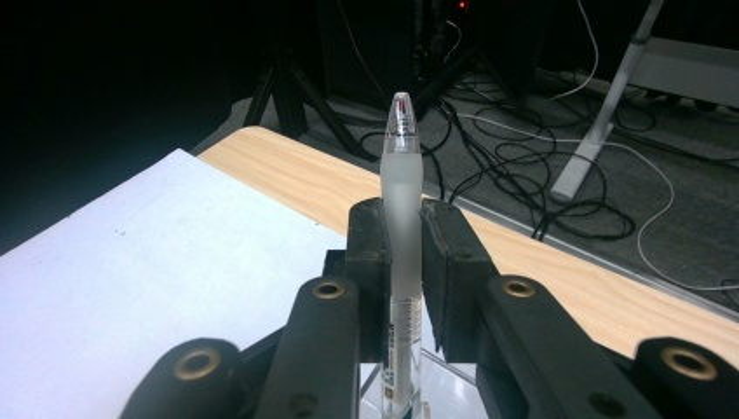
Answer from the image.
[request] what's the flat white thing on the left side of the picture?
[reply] it looks like a sheet of white paper lying on the table.
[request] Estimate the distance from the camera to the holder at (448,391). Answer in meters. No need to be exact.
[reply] 0.2
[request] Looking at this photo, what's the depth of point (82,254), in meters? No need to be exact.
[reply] 0.3
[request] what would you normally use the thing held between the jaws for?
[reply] it's normally used for writing or drawing.
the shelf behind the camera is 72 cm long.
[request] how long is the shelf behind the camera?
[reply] 72 cm
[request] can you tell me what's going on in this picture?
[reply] a black gripper is holding a clear and whitish pen upright by a light wood table with white paper on it, with tangled cables on the dark floor behind.
